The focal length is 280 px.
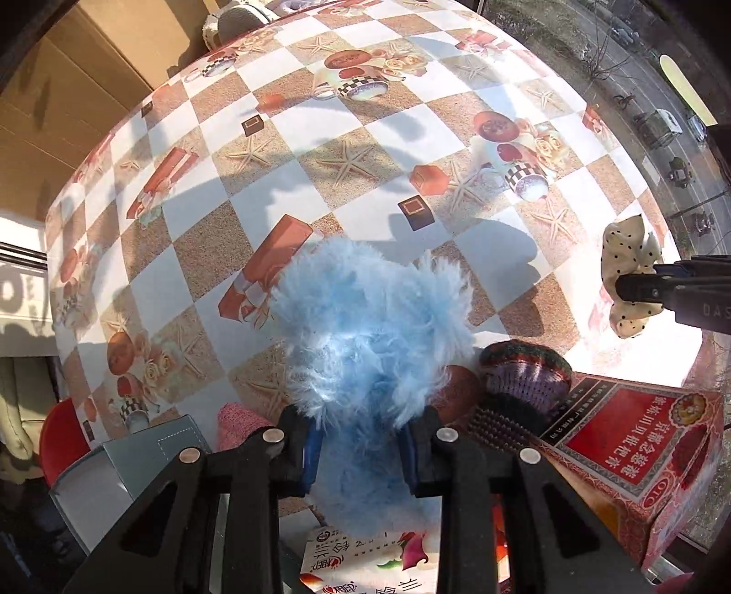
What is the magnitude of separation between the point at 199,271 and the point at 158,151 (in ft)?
0.57

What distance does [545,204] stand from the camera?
193mm

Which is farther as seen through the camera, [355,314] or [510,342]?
[510,342]

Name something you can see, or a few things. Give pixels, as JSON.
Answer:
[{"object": "dotted scrunchie", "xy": [628, 270]}, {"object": "grey box", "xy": [105, 471]}, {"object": "printed packet", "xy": [366, 562]}, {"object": "red printed carton", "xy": [640, 439]}]

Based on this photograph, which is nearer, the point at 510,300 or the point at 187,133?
the point at 510,300

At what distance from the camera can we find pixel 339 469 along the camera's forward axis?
0.10 metres

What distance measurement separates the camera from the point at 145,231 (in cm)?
20.8

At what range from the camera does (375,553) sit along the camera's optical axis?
125 mm

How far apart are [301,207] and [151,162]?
0.672 feet

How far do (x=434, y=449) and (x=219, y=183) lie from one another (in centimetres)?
25.0

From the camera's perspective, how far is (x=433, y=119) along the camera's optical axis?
20.3 centimetres

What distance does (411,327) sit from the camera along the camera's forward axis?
90 mm

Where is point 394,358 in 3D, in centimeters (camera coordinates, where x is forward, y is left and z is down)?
(9.0, -1.2, 1.5)

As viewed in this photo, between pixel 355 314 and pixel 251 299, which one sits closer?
pixel 355 314

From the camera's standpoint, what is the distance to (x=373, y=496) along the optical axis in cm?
10.1

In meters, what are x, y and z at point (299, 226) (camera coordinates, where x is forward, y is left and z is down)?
(0.200, 0.045, -0.064)

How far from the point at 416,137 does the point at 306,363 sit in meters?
0.21

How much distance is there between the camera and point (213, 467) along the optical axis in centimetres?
6.5
